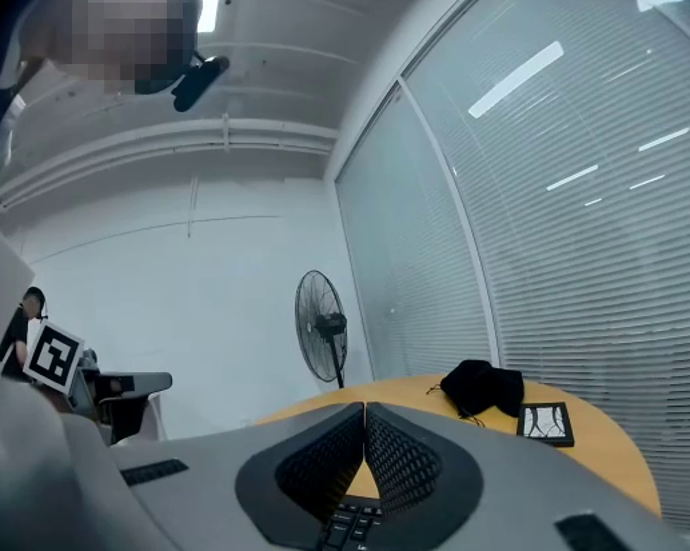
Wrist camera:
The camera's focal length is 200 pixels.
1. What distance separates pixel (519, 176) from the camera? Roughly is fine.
44 cm.
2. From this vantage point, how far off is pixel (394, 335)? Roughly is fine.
113 cm.
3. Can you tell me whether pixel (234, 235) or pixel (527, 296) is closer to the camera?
Pixel (527, 296).
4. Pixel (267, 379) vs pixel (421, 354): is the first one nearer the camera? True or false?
False.
